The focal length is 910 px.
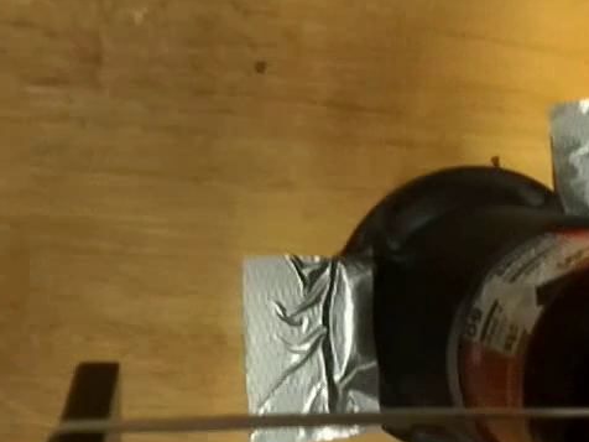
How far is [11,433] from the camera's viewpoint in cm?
29.3

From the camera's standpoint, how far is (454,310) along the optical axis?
27.1 cm

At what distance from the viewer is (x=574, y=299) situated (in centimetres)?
22.7

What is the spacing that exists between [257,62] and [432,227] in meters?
0.081

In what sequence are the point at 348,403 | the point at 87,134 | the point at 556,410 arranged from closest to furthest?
the point at 556,410, the point at 87,134, the point at 348,403

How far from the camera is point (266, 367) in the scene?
1.037 ft

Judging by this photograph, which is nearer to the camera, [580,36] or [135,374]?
[135,374]

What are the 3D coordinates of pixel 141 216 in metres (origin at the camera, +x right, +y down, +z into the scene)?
(-0.052, -0.002, 0.301)

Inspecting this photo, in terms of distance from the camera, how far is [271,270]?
0.314 meters

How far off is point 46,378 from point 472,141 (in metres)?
0.170

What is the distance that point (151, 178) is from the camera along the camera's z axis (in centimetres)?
30.1

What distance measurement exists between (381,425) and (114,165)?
0.432ft

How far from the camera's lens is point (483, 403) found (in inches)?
9.84

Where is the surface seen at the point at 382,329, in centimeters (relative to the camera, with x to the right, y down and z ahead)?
(3.0, 3.8, 31.6)

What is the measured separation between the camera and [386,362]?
1.030ft

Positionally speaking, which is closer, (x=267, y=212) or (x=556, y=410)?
(x=556, y=410)

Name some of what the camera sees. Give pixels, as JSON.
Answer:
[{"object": "thin pale rubber band", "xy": [188, 425]}]

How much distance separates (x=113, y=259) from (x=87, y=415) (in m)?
0.171
